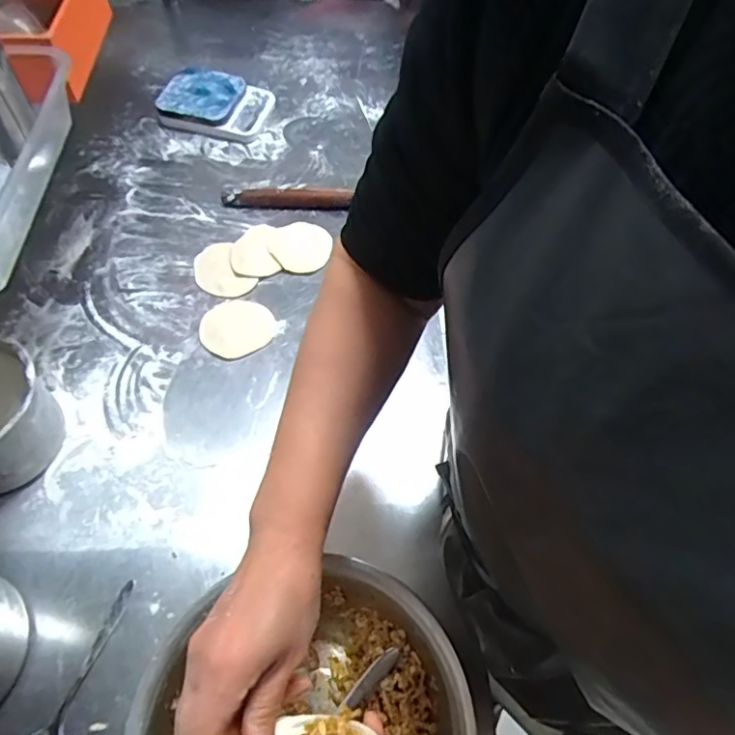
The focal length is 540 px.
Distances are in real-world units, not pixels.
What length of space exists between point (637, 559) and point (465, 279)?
0.14m

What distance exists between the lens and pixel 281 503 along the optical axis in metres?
0.36

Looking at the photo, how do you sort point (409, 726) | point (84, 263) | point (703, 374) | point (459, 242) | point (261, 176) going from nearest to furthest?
point (703, 374)
point (459, 242)
point (409, 726)
point (84, 263)
point (261, 176)

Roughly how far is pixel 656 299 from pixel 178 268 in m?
0.73

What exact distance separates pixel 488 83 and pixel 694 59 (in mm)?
76

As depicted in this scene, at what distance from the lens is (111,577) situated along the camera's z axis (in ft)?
1.88

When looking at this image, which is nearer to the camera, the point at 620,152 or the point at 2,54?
the point at 620,152

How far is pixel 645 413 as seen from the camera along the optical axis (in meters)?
0.19

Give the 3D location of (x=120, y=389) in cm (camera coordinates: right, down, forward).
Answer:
(-31.5, 2.8, 69.4)

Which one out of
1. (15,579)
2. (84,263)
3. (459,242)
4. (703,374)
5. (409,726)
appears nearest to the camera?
(703,374)

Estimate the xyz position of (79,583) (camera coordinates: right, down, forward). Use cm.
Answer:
(-30.3, 22.8, 57.3)

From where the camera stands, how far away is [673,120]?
0.17m

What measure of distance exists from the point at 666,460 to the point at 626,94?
0.410 feet

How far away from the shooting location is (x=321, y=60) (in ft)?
3.55

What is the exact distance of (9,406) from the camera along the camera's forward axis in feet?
2.04

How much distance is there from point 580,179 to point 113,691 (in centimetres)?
58.9

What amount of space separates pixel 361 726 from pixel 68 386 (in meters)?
0.56

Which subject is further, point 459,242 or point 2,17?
point 2,17

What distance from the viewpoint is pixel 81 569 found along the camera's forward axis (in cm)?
57.8

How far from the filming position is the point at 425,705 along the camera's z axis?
0.48 m

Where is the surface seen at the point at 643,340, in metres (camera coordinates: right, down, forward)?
(0.095, -0.009, 0.187)

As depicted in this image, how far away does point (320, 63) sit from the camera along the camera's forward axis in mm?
1073

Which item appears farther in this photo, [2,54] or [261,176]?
[261,176]
